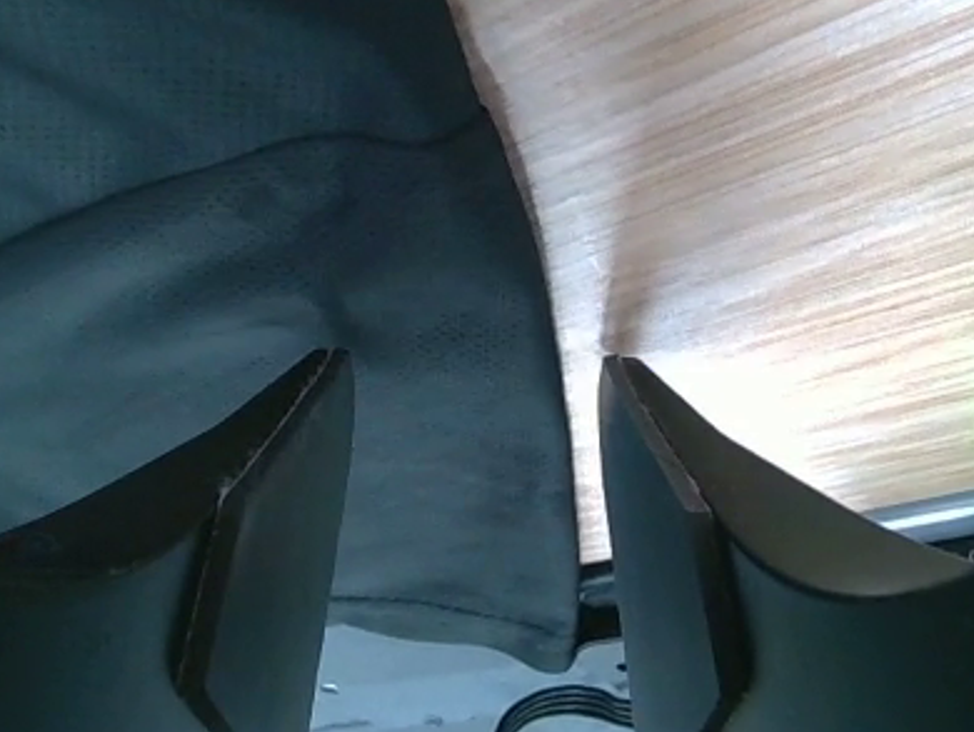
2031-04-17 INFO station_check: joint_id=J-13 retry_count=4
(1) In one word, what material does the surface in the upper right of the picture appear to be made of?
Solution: Wood
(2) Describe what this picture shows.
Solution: A gripper with two dark fingers is held over a piece of dark fabric that partly covers a light wood-grained surface.
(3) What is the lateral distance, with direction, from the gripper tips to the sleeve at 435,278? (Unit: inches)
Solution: 0.2 inches to the left.
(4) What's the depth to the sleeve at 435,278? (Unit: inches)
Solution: ~5.4 inches.
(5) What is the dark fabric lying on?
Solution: The dark fabric is lying on a wood-grained surface.
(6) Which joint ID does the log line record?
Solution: The log line records joint ID J-13.
